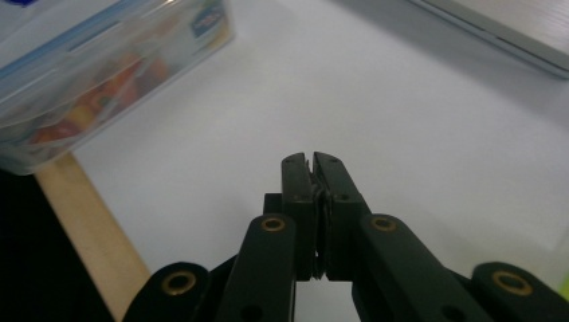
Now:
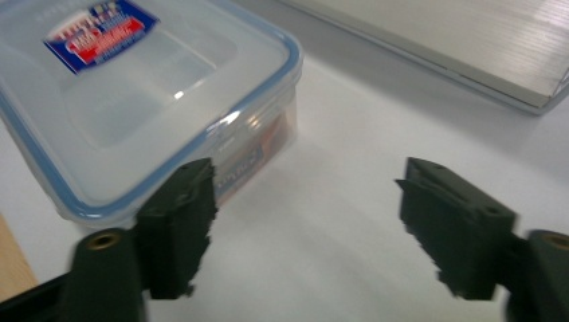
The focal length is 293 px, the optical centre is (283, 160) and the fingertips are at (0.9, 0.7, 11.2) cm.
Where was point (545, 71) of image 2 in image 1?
out of view
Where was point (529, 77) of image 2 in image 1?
[565, 41]
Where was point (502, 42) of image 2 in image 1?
[542, 7]
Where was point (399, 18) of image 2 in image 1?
out of view
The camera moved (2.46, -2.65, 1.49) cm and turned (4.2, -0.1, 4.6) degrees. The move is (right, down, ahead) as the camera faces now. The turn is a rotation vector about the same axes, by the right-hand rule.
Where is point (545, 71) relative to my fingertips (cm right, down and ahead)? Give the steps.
Match in image 1: out of view, so can't triangulate
Estimated depth ≈ 18.3 cm
Right of the camera = (x − centre x) × depth / focal length = (545 − 283) × 18.3 / 293 = 16.4 cm
Down from the camera = (y − centre y) × depth / focal length = (71 − 160) × 18.3 / 293 = -5.6 cm
From the fingertips = (right, down, depth) − fingertips = (16.4, -5.6, 18.3) − (0.9, 0.7, 11.2) = (15.5, -6.3, 7.1) cm
Between the fingers? no
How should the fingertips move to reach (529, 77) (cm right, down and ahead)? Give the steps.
Match in image 1: (565, 41)
Lens distortion: small
With the camera's turn undone = (565, 41) rotated by (-4.2, 0.1, -4.6) degrees = (548, 44)
Parallax in y = 44 − 77 = -33 px
Pixels from centre = 44 − 160 = -116 px
Depth = (focal length × move down − pixels from centre × move ahead) / parallax = (293 × (-2.65) − (-116) × 1.49) / (-33) = (-776.45 − (-172.84)) / (-33) = -603.61 / (-33) = 18.3 cm
Right of the camera ≈ 15.5 cm
Down from the camera ≈ -5.3 cm
From the fingertips = (right, down, depth) − fingertips = (15.5, -5.3, 18.3) − (0.9, 0.7, 11.2) = (14.6, -6.0, 7.1) cm
Between the fingers? no
